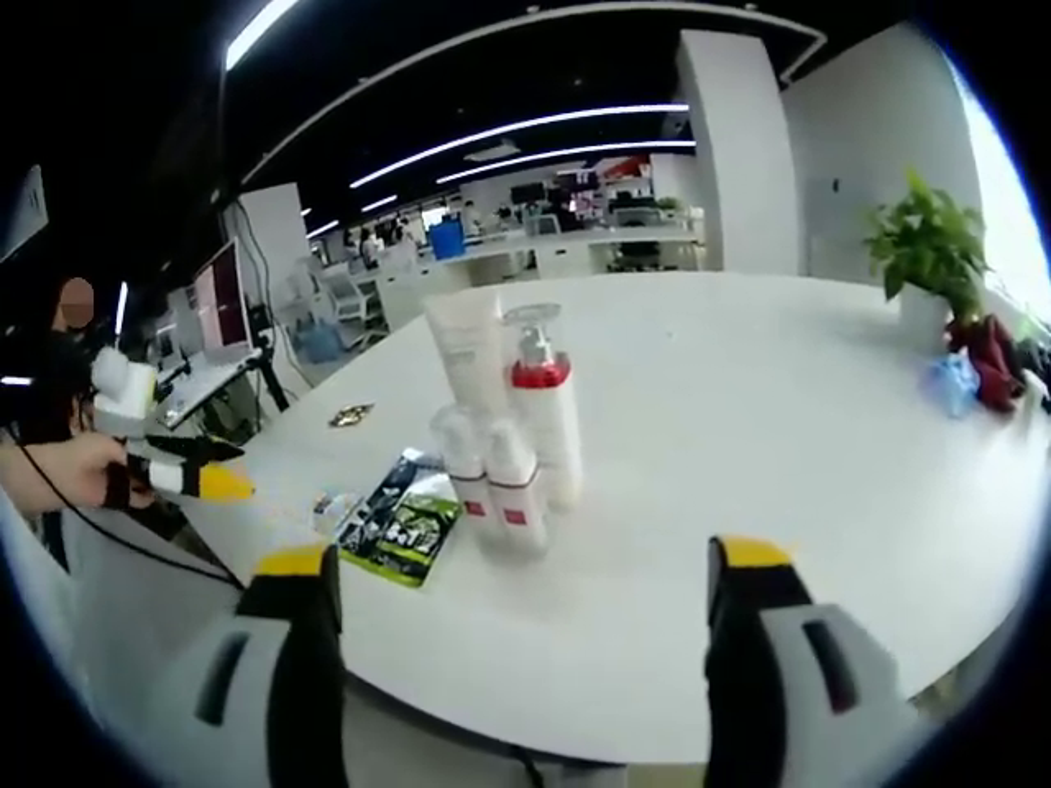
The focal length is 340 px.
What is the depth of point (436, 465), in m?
0.36
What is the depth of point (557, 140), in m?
4.41
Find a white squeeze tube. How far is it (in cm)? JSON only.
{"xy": [516, 493], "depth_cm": 20.9}
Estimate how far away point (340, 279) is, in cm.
310.2
